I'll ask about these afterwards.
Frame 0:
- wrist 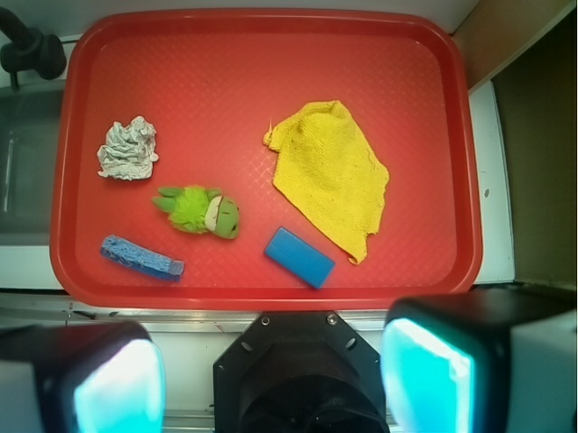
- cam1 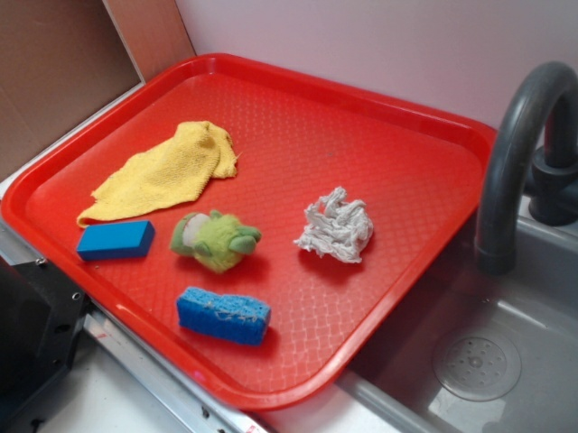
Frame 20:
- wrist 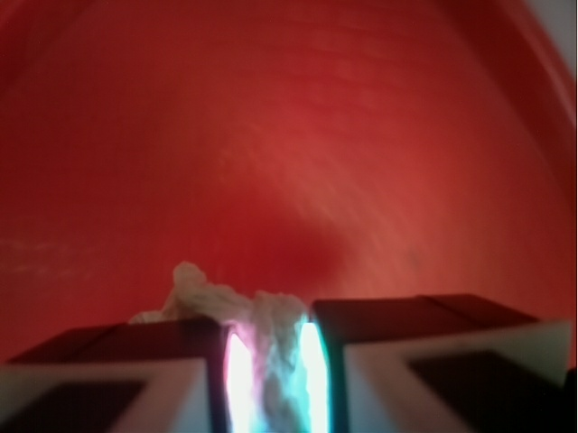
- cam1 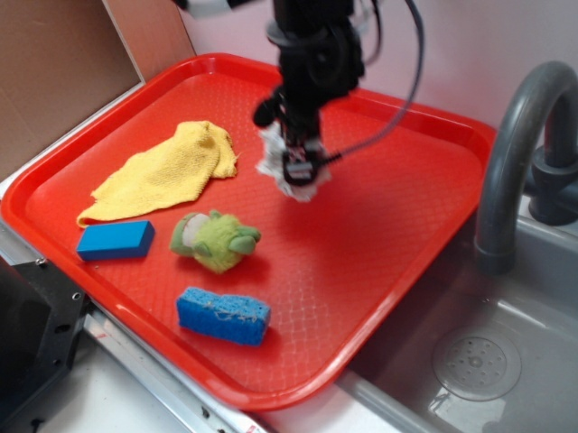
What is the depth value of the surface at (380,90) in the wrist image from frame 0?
Maybe 0.297 m.
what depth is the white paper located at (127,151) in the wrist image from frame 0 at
That's 0.278 m.
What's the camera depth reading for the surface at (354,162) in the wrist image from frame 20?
0.096 m from the camera.
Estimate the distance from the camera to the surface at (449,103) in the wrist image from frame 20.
Its depth is about 0.093 m.
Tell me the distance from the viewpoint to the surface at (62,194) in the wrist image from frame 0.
0.273 m or so.
